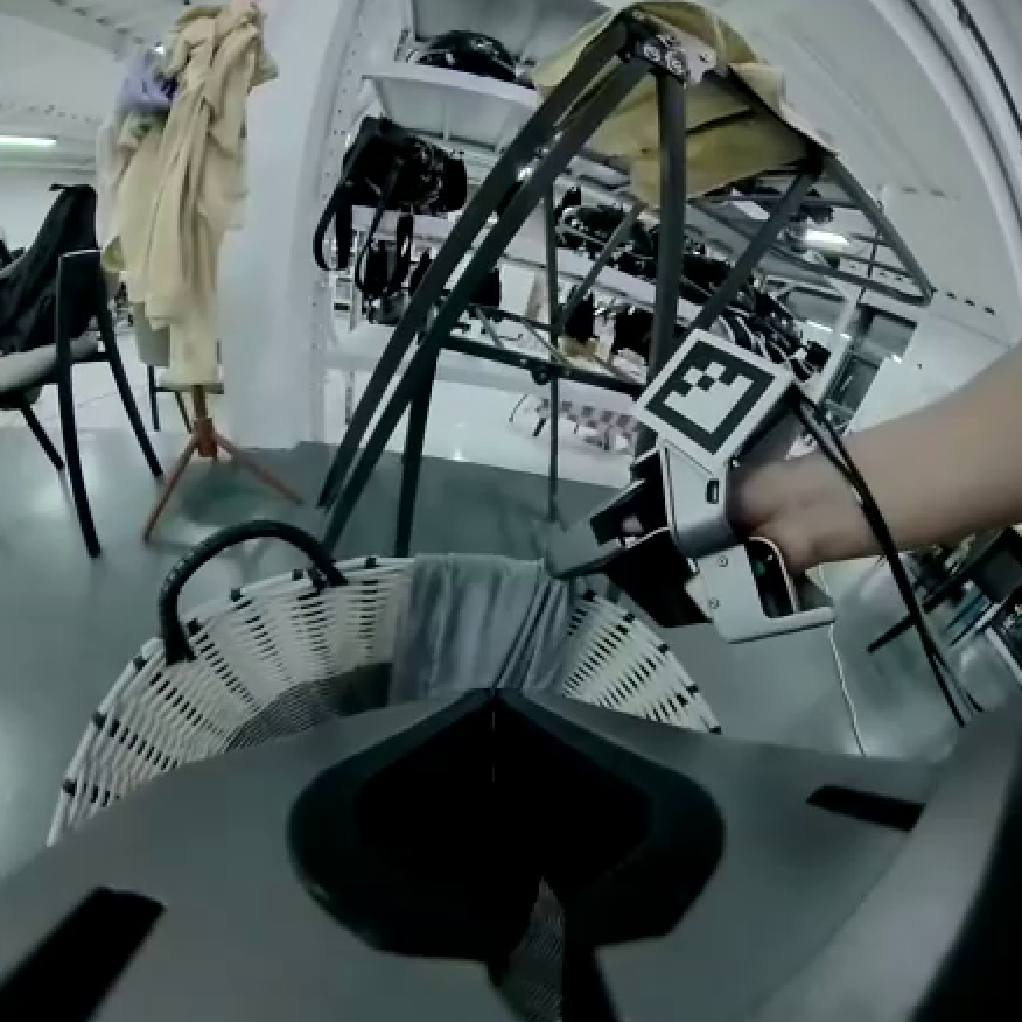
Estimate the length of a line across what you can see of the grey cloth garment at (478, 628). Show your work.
Real span ≈ 13.6 cm
Edges: (397, 628), (568, 628)
Apparent span = 568 - 397 = 171 px
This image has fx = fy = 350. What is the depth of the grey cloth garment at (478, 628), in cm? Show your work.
Distance from the camera = focal length · real span / apparent span = 350 · 13.6 / 171 = 27.8 cm
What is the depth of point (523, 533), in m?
1.015
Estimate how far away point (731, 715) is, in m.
0.657
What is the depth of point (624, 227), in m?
0.560
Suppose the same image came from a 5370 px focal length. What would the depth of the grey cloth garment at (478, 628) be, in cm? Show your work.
Distance from the camera = focal length · real span / apparent span = 5370 · 13.6 / 171 = 427.1 cm
